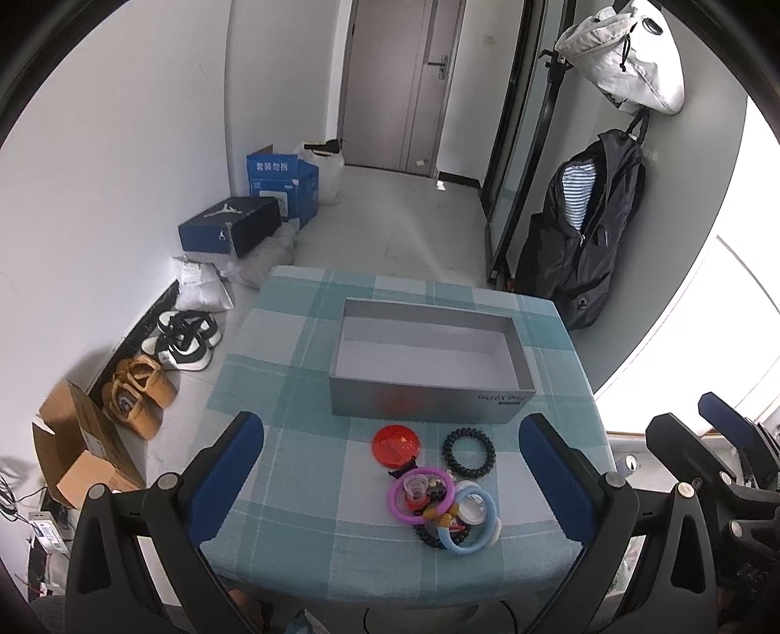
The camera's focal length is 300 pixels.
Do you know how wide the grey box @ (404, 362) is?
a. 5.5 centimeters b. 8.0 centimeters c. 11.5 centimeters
c

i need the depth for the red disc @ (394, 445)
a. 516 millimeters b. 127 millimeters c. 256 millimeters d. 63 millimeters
c

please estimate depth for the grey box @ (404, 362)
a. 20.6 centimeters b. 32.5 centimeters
b

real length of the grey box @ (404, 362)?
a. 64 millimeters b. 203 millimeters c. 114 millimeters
b

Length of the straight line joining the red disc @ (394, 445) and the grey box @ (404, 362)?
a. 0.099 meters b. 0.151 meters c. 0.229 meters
a

